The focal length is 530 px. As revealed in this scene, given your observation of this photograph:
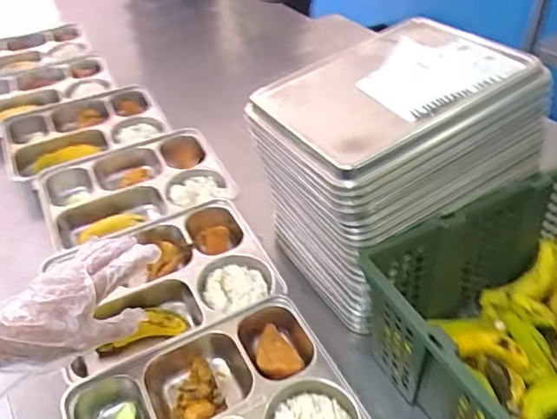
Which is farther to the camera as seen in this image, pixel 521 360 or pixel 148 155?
pixel 148 155

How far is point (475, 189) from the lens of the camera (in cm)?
59.5

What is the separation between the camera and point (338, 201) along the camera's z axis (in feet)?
1.729

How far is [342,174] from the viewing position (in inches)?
20.37

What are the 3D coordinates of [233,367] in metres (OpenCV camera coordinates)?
(-0.054, 0.191, 0.647)

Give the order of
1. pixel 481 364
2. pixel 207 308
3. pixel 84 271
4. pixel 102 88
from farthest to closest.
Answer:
pixel 102 88, pixel 207 308, pixel 481 364, pixel 84 271

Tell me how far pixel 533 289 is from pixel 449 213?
0.184 meters

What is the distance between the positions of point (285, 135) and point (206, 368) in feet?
0.925

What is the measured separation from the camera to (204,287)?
0.708m

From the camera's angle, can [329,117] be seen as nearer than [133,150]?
Yes

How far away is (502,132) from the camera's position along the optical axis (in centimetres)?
58.3

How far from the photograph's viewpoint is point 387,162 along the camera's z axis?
51.5 centimetres

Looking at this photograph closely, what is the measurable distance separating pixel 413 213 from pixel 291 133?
15.4 centimetres

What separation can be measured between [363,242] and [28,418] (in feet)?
1.370

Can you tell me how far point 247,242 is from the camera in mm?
733

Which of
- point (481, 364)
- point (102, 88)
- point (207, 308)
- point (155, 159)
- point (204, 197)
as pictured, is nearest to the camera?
point (481, 364)

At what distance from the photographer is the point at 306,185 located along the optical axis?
1.861 ft

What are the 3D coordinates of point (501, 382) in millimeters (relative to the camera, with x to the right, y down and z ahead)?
(237, 183, 565)

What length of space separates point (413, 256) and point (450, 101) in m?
0.170

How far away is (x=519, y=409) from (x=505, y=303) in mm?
151

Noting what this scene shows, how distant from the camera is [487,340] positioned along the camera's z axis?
0.587m

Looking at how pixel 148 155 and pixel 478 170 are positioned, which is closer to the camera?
pixel 478 170

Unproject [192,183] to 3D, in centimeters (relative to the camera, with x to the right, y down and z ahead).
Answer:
(-14.0, -4.1, 86.2)
